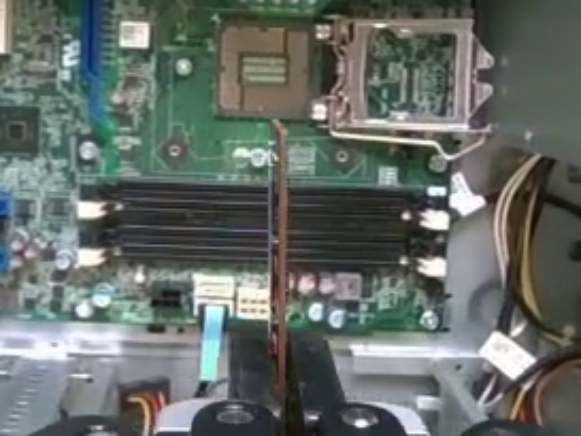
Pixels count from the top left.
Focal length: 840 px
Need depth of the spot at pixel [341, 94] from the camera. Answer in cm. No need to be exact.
37 cm

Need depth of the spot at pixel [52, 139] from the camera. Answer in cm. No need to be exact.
37 cm

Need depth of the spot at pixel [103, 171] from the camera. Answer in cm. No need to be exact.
37 cm

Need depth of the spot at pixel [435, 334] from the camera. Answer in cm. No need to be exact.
41 cm

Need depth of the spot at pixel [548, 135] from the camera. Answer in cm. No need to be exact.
30 cm

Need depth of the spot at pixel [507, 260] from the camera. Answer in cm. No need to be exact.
40 cm

